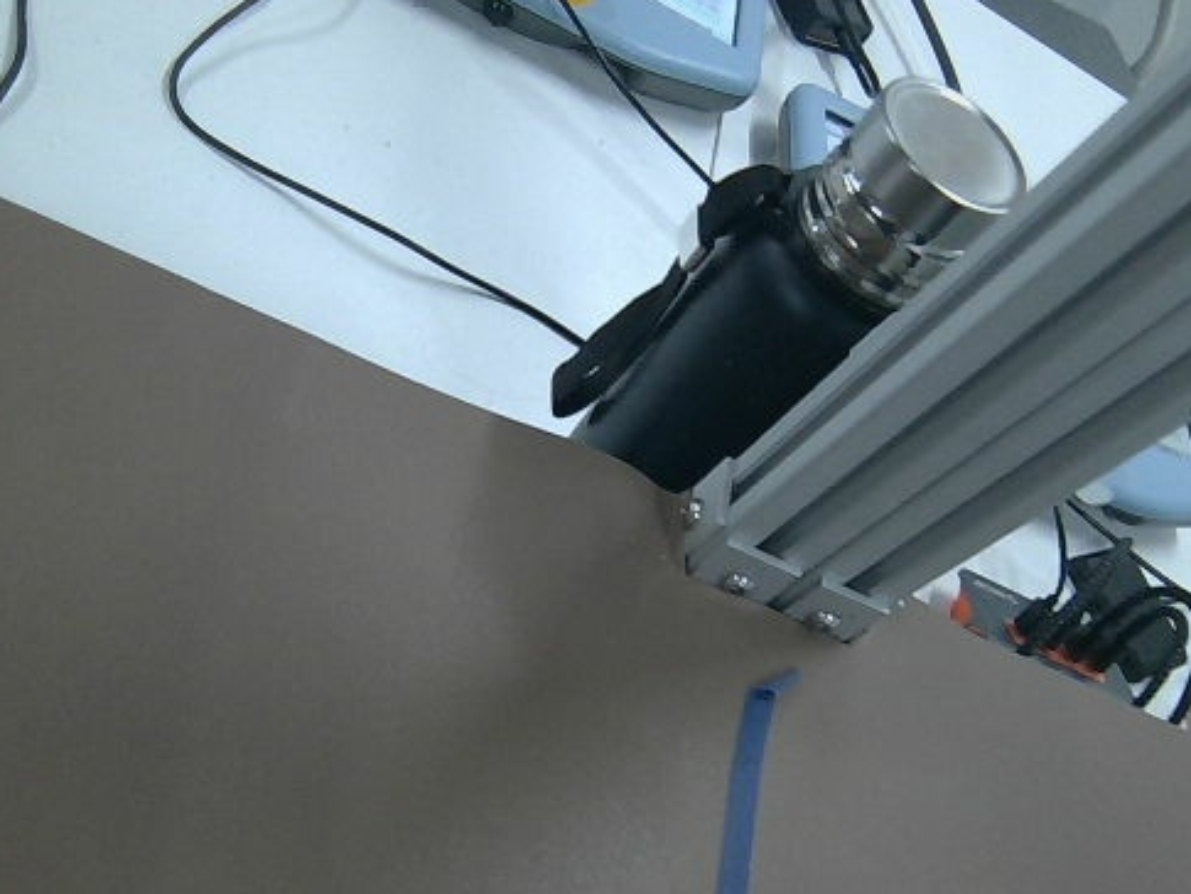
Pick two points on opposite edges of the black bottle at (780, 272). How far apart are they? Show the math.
Real span ≈ 14.9 cm
Opposite edges: (592, 445), (967, 102)
Span in the image = sqrt((967 - 592)^2 + (445 - 102)^2) = 508 px
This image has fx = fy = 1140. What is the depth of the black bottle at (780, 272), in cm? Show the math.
Depth = focal length * real span / span in the image = 1140 * 14.9 / 508 = 33.4 cm
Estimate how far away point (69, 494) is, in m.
0.280
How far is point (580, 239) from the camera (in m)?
0.551
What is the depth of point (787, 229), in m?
0.329
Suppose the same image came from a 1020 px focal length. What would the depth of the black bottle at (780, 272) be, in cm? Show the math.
Depth = focal length * real span / span in the image = 1020 * 14.9 / 508 = 29.9 cm
